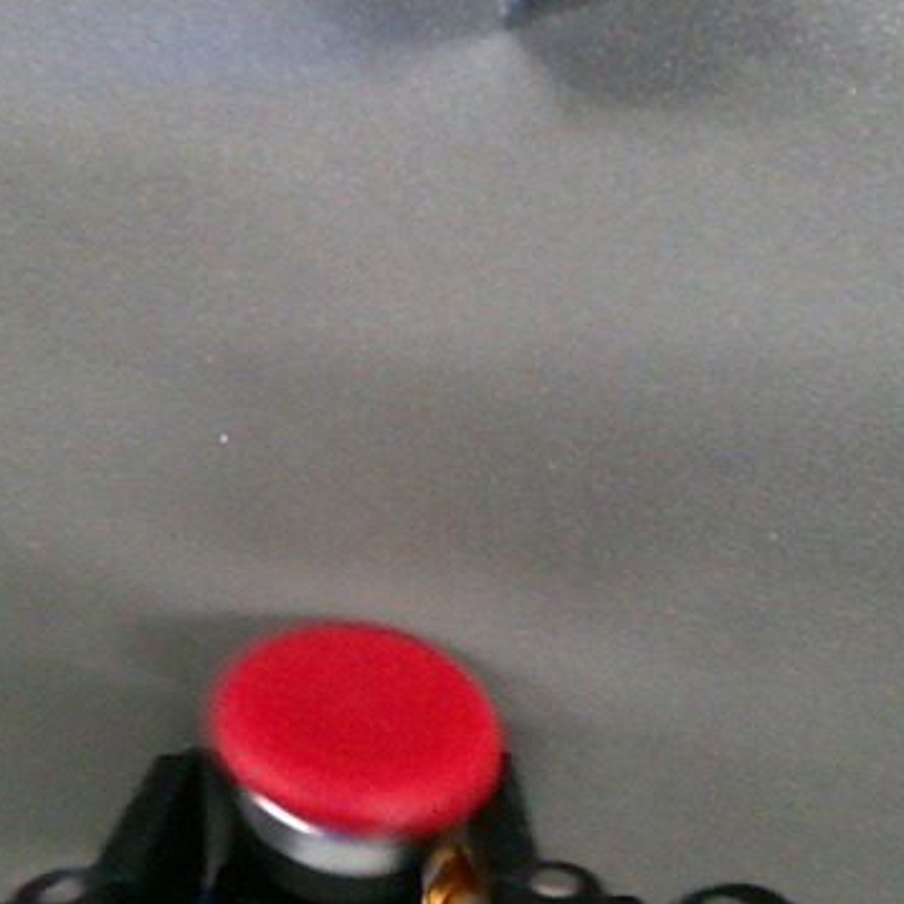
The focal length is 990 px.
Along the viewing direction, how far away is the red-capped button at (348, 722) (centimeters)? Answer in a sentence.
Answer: The distance from the camera to the red-capped button at (348, 722) is 13.3cm.
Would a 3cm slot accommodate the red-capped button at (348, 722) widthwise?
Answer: No
